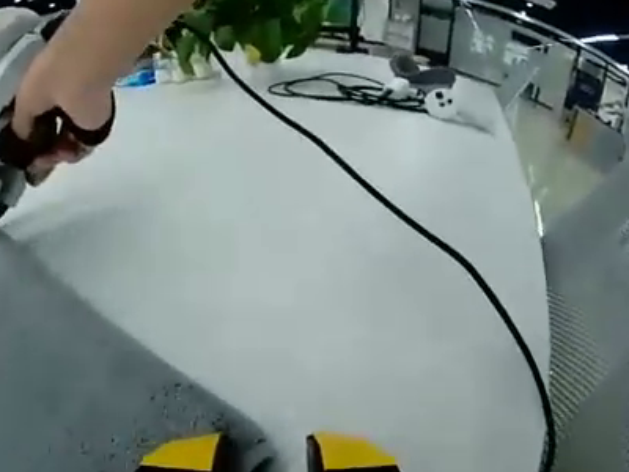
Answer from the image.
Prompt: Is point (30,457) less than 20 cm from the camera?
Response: yes

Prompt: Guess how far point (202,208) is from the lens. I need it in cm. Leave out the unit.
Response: 24.5

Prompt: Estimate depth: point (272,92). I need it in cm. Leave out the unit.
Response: 58.1

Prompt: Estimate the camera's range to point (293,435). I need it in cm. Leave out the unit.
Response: 11.7

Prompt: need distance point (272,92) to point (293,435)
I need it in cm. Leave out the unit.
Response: 58.5

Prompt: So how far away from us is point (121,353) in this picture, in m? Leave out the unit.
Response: 0.136

